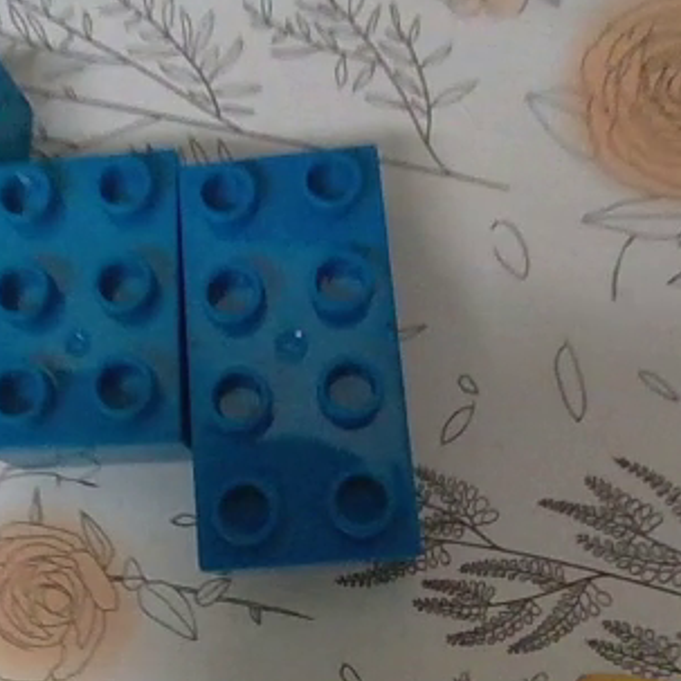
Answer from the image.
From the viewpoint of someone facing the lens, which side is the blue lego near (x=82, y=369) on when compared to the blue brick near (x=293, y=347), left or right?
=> right
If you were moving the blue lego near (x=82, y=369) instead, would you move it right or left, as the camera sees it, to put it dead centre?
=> right
